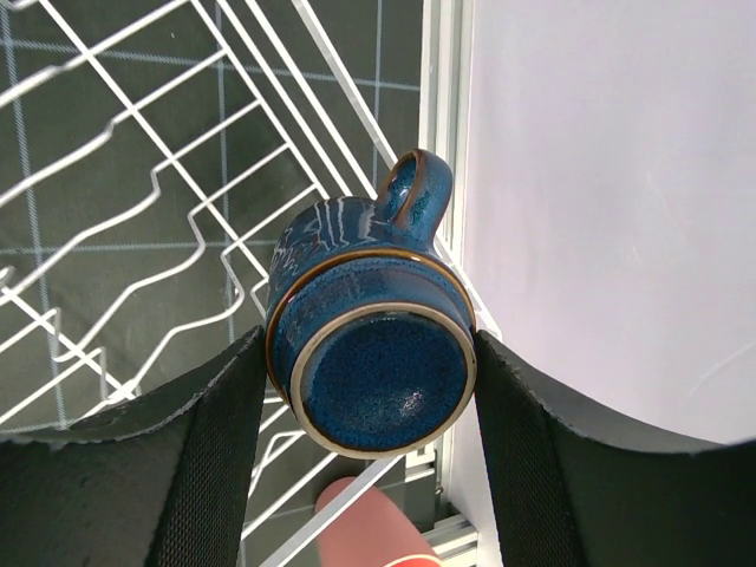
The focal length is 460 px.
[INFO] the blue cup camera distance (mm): 118
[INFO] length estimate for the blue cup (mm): 85
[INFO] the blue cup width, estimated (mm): 57
